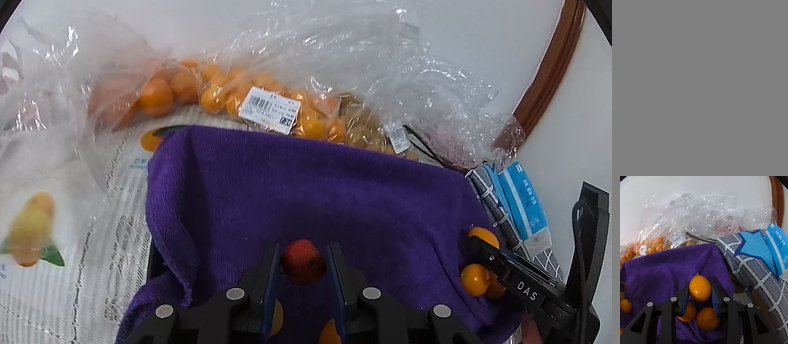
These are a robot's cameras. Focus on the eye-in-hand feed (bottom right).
The width across the orange kumquat seen at (700, 288) works out to 3.0 cm.
Seen from the camera, the orange kumquat seen at (700, 288) lies at a depth of 9.8 cm.
The distance between the lens and the grey checked cushion seen at (763, 279) is 8.7 cm.
